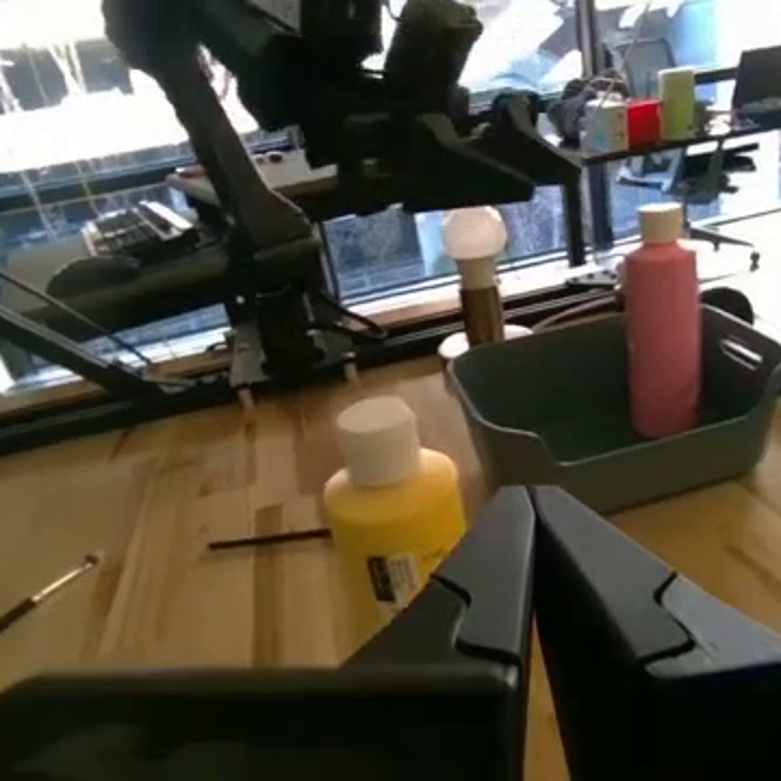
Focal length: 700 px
In the wrist camera image, does the pink bottle located at (x=660, y=283) need to be moved right or left to be at the yellow bottle located at (x=395, y=506)?
Left.
Looking at the pink bottle located at (x=660, y=283), would the yellow bottle located at (x=395, y=506) have to come closer to the camera or go farther from it to end up there?
Farther.
in the photo, does the yellow bottle located at (x=395, y=506) have to go down or up to get to the pink bottle located at (x=660, y=283)?
Up.
